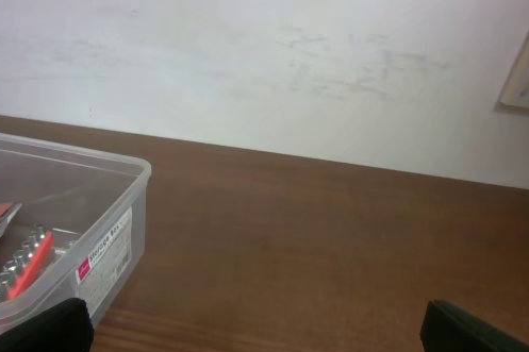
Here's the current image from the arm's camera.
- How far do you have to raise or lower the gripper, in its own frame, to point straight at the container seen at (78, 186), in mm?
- 67 mm down.
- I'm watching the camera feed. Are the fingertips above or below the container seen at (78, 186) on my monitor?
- Below.
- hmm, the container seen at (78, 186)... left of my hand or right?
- Left.
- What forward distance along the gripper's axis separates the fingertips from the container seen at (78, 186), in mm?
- Approx. 239 mm.
